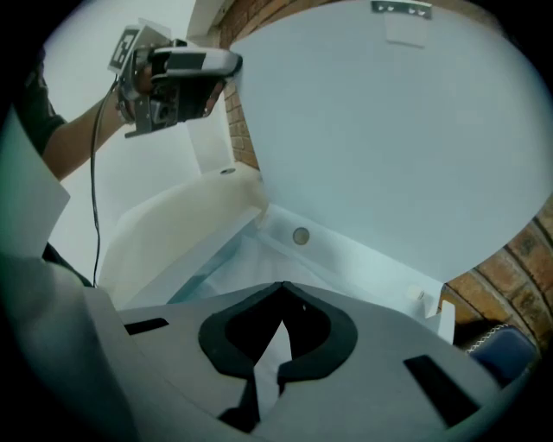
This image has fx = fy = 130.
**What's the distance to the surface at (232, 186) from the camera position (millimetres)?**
401 mm

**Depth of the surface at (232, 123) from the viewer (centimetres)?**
50.0 cm

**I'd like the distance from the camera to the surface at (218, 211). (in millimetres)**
310 mm

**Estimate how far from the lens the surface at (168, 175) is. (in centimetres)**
53.0 cm

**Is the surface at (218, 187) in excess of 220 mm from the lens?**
yep

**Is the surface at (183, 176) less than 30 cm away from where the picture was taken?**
nope

